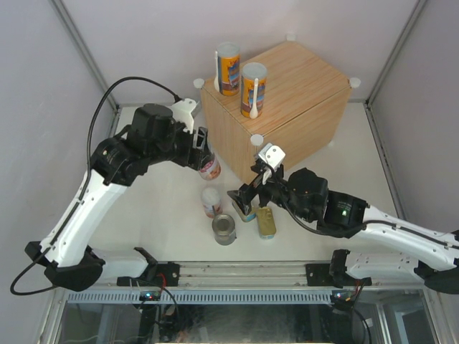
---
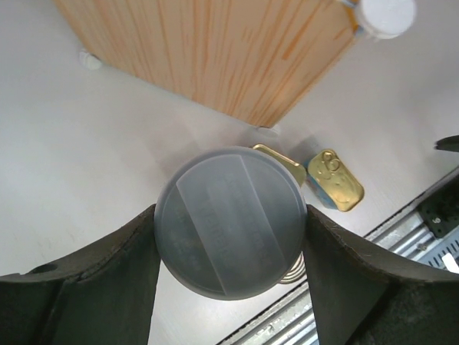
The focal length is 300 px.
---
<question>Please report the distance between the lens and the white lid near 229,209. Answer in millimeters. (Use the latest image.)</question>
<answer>125</answer>
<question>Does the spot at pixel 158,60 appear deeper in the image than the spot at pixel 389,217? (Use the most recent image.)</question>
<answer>no</answer>
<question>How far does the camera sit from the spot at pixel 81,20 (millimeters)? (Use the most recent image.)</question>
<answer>360</answer>
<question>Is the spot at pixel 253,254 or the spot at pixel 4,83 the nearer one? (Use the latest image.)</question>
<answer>spot at pixel 253,254</answer>
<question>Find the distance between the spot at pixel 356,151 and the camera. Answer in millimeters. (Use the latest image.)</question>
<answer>520</answer>
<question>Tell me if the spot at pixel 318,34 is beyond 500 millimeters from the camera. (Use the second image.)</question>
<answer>no</answer>
